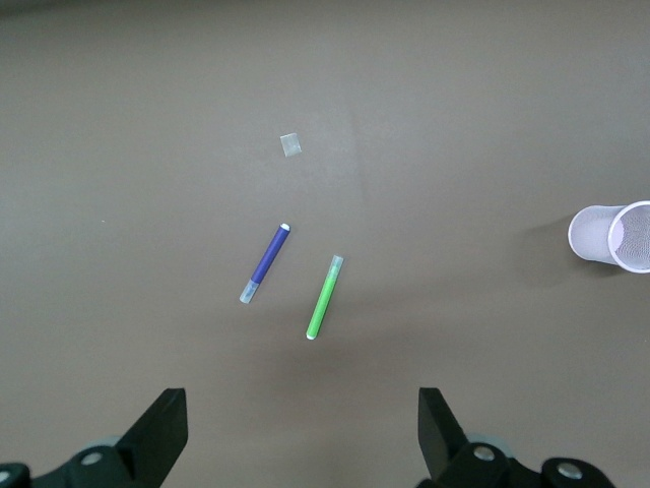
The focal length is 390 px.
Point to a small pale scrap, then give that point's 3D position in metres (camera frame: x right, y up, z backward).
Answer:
(291, 145), at (-0.051, 0.146, -0.560)

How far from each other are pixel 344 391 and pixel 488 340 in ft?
0.754

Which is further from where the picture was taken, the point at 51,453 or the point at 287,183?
the point at 51,453

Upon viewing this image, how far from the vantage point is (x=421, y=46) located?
1.779 ft

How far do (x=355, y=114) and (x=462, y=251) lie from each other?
250mm

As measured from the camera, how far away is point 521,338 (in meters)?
0.588

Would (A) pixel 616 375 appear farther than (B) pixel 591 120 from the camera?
Yes

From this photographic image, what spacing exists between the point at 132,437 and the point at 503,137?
57.6 cm

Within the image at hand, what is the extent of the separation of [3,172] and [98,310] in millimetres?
241

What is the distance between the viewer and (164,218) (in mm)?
575

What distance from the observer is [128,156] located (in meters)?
0.565

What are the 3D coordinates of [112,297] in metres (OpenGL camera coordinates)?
(-0.325, -0.074, -0.589)

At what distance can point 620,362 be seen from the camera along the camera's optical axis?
59.0 cm

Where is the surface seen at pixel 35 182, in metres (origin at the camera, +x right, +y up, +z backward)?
(-0.429, 0.097, -0.571)

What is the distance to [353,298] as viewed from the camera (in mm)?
584

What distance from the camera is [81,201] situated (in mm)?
574

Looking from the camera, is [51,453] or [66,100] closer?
[66,100]

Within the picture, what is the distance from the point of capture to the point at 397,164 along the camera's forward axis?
0.561 meters
